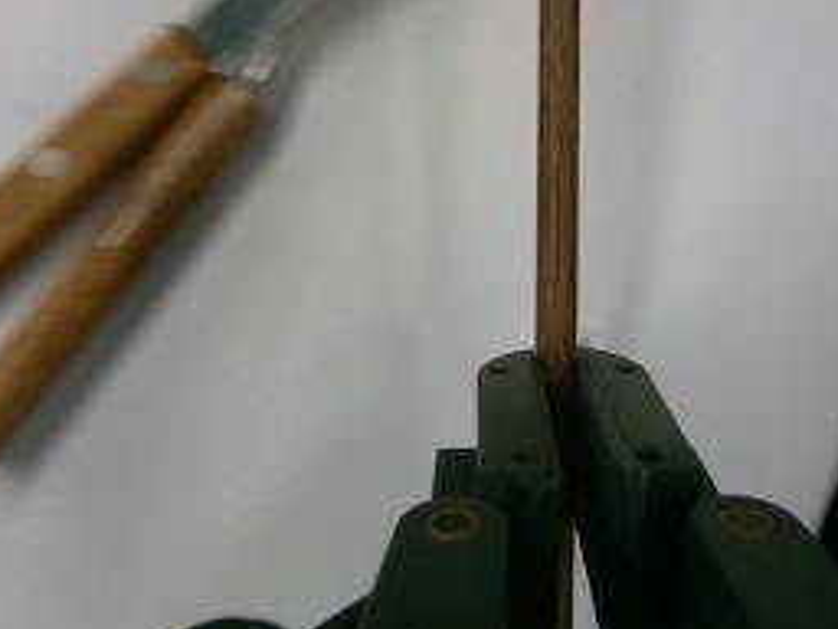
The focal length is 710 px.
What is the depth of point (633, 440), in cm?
7.8
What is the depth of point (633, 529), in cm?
7.4
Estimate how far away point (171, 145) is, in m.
0.143
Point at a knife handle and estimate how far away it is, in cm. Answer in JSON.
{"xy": [18, 211], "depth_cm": 14.4}
